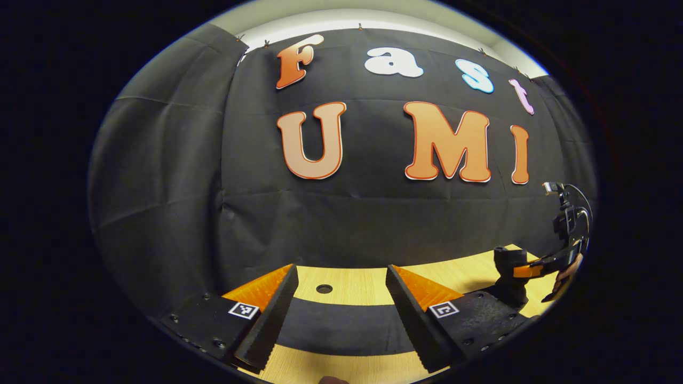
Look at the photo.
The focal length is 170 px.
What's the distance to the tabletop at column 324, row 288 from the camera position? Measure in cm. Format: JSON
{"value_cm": 55.1}
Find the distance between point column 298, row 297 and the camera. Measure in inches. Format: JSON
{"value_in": 19.1}
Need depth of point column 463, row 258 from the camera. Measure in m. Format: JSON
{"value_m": 0.634}
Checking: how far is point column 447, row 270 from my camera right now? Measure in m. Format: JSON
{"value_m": 0.579}
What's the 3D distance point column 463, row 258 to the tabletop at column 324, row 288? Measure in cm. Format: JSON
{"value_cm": 68.1}
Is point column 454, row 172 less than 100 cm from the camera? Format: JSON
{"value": true}
